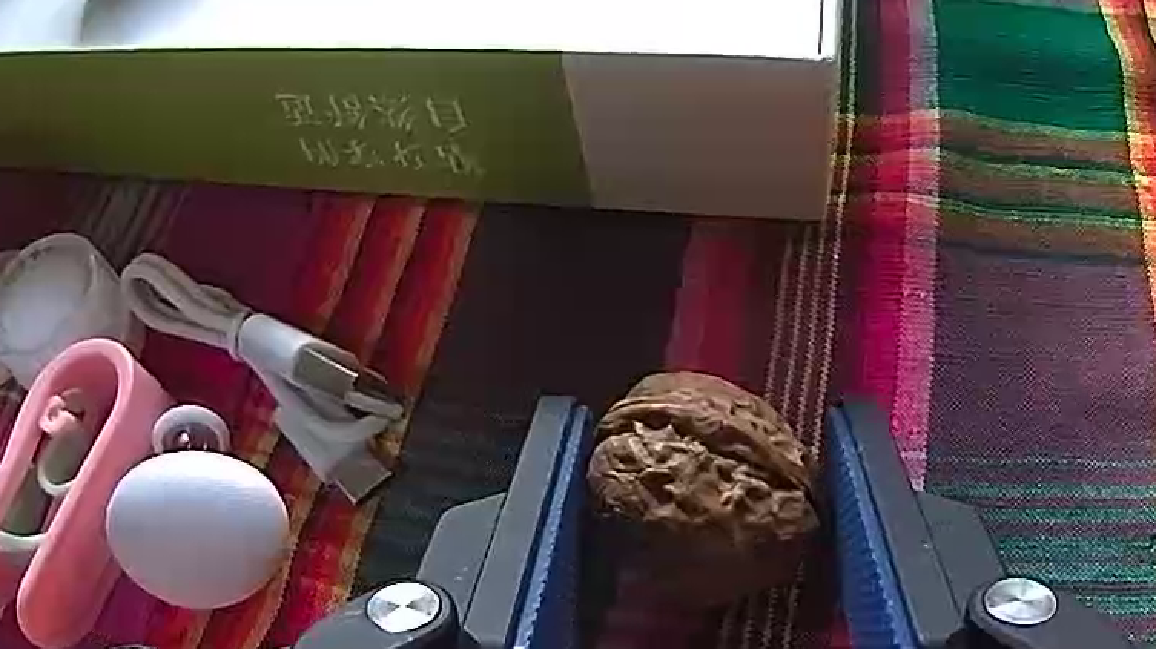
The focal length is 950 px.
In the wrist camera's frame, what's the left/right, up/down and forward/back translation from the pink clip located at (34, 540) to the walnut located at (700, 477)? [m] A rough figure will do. Right by 0.10 m; up by 0.02 m; back by 0.00 m
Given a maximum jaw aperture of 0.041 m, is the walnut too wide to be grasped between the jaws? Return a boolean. False
